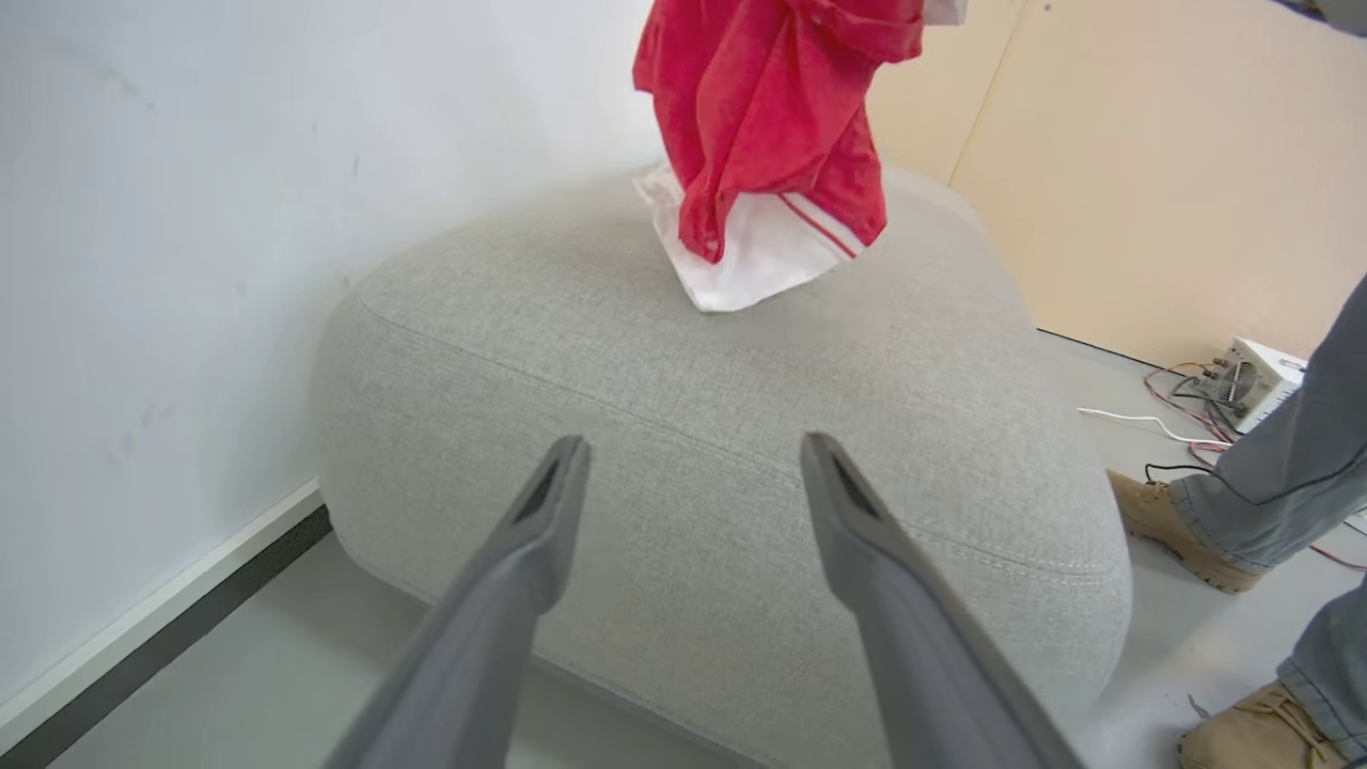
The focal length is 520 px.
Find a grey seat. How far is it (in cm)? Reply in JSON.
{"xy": [598, 322], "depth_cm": 32.5}
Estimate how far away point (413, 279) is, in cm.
34.6
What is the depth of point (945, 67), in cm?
129.5
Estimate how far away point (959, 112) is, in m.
1.332
